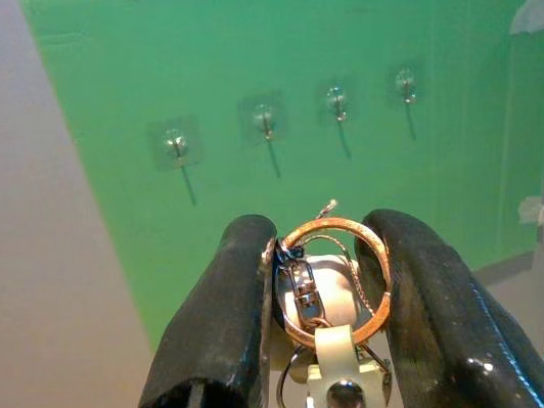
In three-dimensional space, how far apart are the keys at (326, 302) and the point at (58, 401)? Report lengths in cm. 58.2 centimetres
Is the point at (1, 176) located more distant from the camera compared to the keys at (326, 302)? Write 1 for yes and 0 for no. 1
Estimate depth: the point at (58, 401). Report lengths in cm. 54.3 centimetres
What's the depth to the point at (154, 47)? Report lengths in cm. 39.4 centimetres
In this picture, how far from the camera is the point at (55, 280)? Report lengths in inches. 18.6 inches
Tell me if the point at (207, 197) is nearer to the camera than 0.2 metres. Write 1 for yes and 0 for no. 0
